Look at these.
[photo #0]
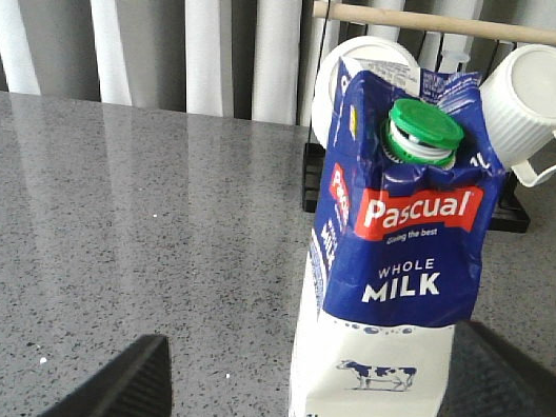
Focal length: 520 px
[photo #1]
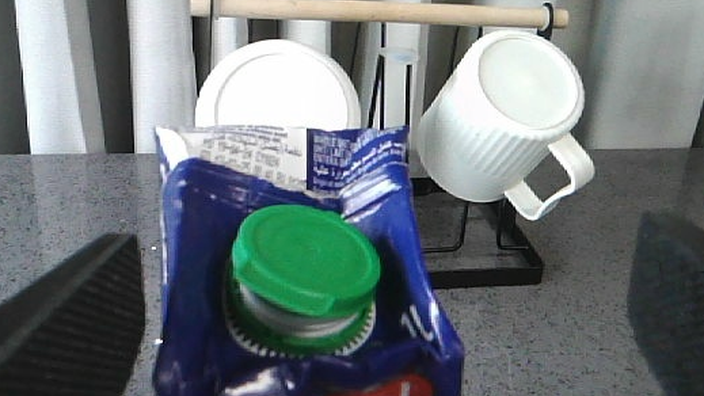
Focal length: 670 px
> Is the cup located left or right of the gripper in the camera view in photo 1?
Right
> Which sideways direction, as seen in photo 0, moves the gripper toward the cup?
Right
